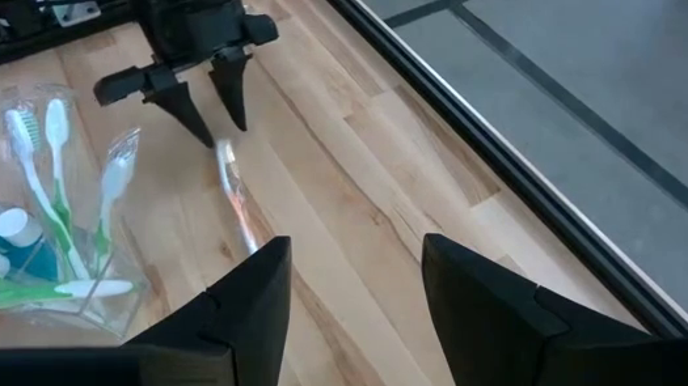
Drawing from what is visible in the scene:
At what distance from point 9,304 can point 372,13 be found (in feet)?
1.627

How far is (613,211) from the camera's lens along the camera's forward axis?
1435mm

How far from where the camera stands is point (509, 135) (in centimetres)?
157.2

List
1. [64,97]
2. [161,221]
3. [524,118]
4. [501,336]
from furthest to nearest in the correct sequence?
[524,118] > [64,97] > [161,221] > [501,336]

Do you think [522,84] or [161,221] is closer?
[161,221]

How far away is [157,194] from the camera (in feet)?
1.368

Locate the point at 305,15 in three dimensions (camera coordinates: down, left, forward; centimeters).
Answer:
(-24.0, 5.2, 57.1)

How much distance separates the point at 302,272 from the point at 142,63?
1.104 ft

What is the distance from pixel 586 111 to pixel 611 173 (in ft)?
0.923

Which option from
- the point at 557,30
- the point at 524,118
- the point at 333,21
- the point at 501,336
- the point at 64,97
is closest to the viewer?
the point at 501,336

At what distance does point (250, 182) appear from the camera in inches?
16.91

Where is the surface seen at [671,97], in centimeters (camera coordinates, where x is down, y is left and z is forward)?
(-37.7, -128.7, 172.9)

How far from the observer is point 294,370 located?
34.2 centimetres

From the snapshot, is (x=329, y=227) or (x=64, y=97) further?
(x=64, y=97)

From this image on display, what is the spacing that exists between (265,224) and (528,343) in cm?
35.5

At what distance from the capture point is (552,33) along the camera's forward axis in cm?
188.9

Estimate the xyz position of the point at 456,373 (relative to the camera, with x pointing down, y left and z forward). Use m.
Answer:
(0.040, -0.025, 0.096)

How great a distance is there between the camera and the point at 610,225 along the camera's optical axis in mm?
1406

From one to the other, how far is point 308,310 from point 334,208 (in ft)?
0.336

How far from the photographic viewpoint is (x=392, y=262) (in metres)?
0.394

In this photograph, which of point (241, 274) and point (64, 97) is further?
point (64, 97)

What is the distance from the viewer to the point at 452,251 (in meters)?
0.099

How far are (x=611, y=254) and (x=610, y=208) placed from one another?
121.7 centimetres
